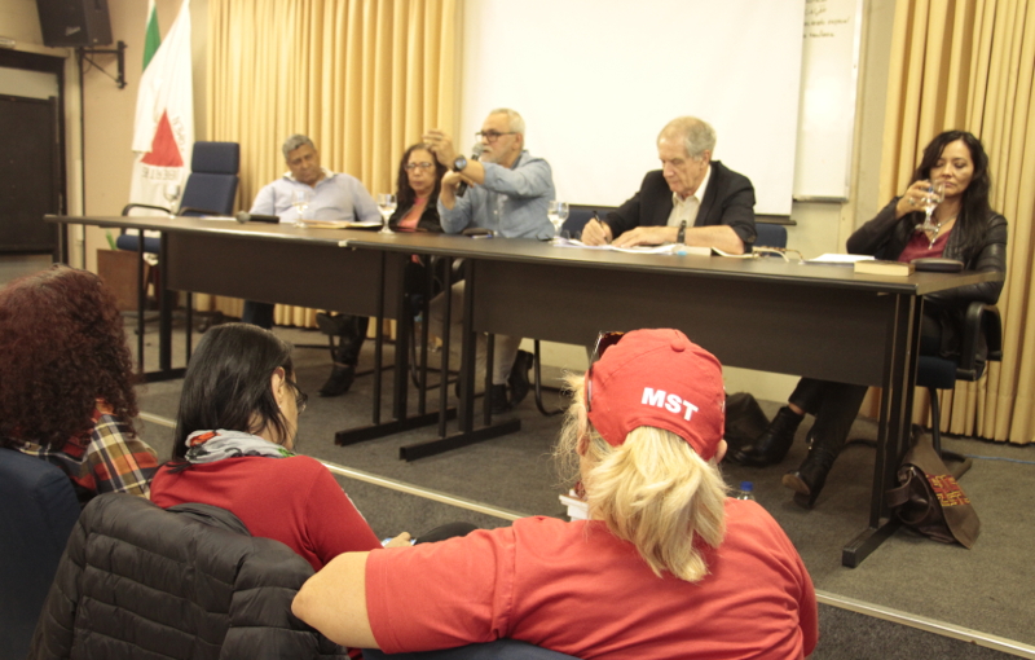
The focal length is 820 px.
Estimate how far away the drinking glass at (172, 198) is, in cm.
407.0
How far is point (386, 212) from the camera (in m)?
3.518
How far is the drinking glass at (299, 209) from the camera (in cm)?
339.4
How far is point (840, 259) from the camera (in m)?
2.472
